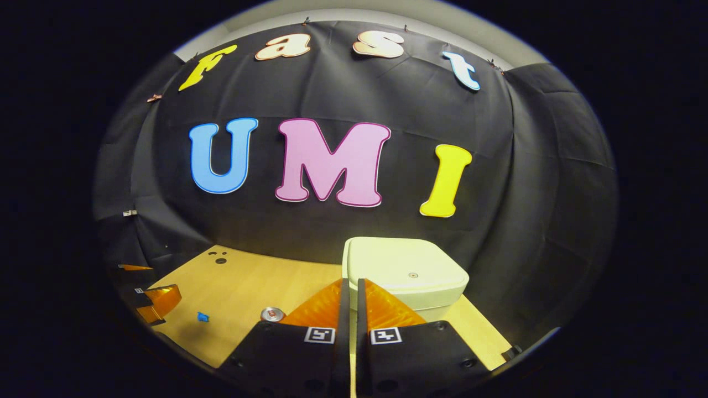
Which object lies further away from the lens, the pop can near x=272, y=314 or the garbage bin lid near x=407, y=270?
the pop can

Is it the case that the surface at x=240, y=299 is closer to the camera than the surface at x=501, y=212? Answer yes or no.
yes

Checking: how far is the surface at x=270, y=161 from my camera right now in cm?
51.8 centimetres

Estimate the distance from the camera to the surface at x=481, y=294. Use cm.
58.2 centimetres

